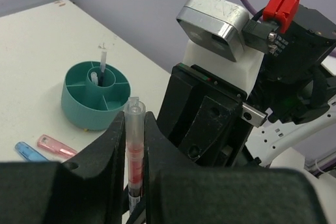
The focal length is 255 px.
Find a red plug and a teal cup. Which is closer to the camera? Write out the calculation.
Red plug: pixel (280, 5), depth: about 14.9 cm
Teal cup: pixel (84, 112), depth: about 52.1 cm
Depths: 14.9 < 52.1
Answer: red plug
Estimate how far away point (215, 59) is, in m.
0.187
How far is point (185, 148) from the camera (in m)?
0.184
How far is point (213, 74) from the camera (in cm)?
19.4
